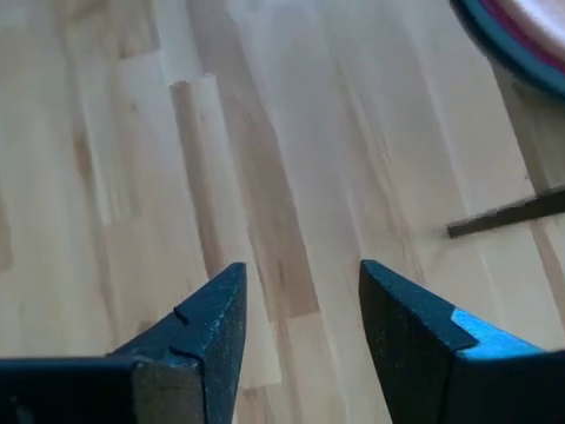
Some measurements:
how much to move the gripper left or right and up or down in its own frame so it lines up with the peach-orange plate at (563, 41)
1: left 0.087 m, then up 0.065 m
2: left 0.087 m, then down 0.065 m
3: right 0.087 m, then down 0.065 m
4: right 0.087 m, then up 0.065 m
4: right 0.087 m, then up 0.065 m
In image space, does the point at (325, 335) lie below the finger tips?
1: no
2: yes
2: yes
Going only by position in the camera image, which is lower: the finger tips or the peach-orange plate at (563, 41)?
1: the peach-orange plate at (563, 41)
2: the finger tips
2: the finger tips
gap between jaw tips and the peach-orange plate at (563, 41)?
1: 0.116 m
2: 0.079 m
1: 0.116 m
